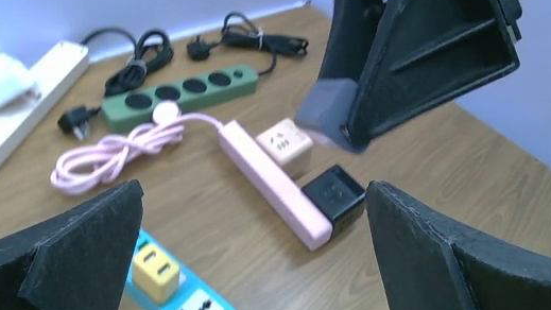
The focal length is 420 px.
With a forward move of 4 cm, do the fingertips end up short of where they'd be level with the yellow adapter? Yes.
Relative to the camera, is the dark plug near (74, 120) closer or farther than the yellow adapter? Farther.
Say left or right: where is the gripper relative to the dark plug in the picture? Right.
